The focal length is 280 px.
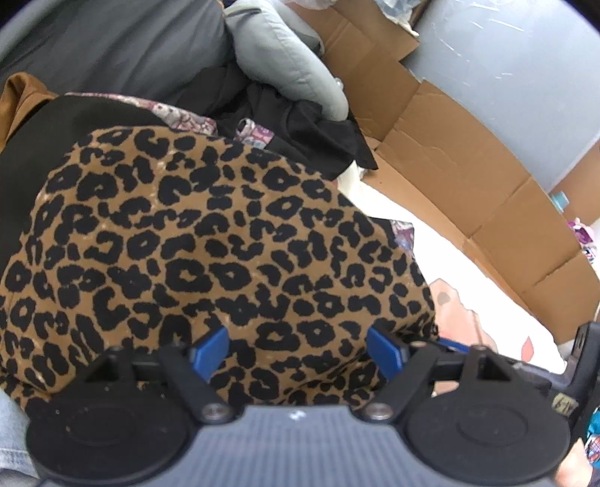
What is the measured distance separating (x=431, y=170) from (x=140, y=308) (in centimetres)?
62.8

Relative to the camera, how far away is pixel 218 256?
0.208 metres

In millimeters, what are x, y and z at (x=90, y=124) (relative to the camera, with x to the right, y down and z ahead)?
(-182, -121, 167)

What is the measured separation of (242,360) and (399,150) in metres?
0.586

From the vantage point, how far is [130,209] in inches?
7.02

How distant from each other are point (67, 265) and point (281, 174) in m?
0.189

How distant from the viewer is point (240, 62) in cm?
32.7

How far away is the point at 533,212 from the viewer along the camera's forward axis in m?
0.440

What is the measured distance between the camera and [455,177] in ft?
1.751

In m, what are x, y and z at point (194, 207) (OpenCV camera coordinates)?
(-0.081, -0.044, 0.203)

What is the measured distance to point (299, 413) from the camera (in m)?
0.062

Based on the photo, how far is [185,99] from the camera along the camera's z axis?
12.33 inches

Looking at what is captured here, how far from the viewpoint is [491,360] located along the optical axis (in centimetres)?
8.3

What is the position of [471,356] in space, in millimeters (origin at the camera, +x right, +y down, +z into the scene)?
(67, 36, 87)

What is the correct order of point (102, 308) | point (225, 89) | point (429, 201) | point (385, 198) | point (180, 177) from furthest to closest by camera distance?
point (429, 201) → point (385, 198) → point (225, 89) → point (180, 177) → point (102, 308)

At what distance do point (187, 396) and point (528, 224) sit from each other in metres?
0.693

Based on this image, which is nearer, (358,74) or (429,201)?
(358,74)

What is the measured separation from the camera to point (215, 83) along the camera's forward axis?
0.326 meters

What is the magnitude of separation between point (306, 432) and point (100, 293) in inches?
6.59

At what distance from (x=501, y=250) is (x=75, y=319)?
2.493 feet

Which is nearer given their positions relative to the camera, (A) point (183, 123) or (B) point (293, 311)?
(B) point (293, 311)

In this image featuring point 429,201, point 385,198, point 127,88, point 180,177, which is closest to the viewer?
point 180,177

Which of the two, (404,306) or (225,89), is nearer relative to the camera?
(404,306)
